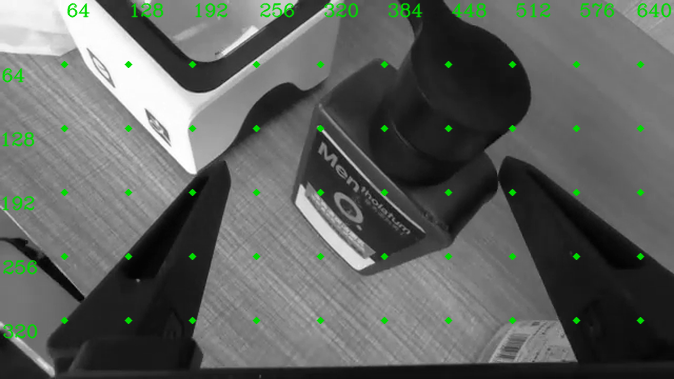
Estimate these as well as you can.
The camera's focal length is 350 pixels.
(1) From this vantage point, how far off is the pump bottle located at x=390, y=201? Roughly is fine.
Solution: approx. 12 cm
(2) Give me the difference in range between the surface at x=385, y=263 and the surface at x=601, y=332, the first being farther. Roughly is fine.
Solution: approx. 9 cm
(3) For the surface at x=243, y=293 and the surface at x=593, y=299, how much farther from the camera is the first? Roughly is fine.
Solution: approx. 11 cm
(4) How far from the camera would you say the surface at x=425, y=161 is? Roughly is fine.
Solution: approx. 10 cm
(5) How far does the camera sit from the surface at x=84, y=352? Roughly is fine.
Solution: approx. 6 cm
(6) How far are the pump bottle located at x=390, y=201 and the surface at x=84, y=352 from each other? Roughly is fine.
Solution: approx. 9 cm
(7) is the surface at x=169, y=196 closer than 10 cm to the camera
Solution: no
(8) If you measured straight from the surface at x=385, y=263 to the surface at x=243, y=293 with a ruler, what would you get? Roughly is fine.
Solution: approx. 8 cm
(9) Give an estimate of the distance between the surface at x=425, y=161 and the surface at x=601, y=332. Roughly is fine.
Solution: approx. 6 cm
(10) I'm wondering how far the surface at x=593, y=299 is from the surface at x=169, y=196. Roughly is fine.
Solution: approx. 19 cm
